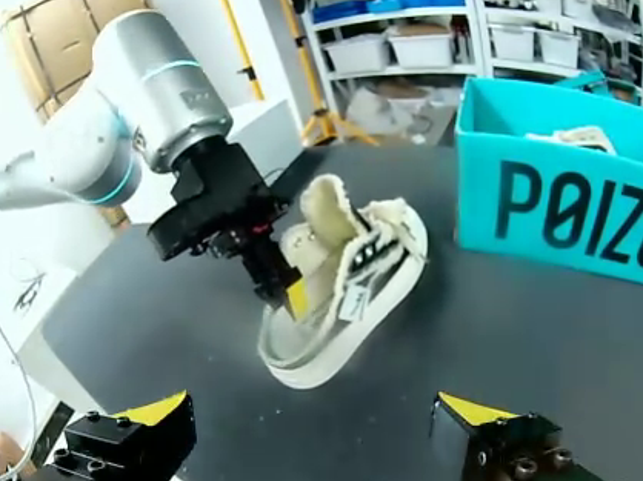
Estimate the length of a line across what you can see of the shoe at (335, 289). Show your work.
Physical span ≈ 20.5 cm
Endpoints: (292, 386), (375, 202)
Span in the image = √((375 - 292)² + (386 - 202)²) = 202 px
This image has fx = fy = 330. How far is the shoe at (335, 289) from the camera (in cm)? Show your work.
Distance = focal length · physical span / span in the image = 330 · 20.5 / 202 = 33.5 cm
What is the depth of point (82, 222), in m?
1.241
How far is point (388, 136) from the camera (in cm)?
224.0
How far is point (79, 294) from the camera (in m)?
0.586
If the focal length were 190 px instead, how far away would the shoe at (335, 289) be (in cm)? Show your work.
Distance = focal length · physical span / span in the image = 190 · 20.5 / 202 = 19.3 cm
